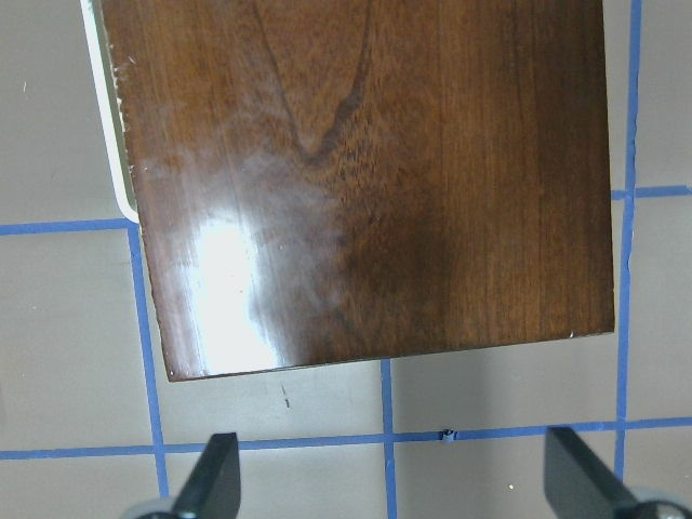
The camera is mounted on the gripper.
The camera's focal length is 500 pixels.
How much extra distance from the camera does the point at (10, 220) have compared with the point at (156, 42)? No need to be exact. Spell it out.
Nine inches.
Who is nearer to the camera, the point at (456, 428) or the point at (341, 34)?
The point at (341, 34).
How far is the point at (21, 217) from me, looking through this camera? No need to be exact. Spell it out.
Nineteen inches.
what is distance of the point at (243, 387) to the camera
No need to be exact. Spell it out.
Twenty inches.
Need depth of the point at (323, 416) from the camera. No need to be exact. Spell it out.
Twenty-one inches.
What is the Euclidean distance between the point at (456, 428) and the point at (243, 387)? No need to be exact. Spell it out.
Nine inches.
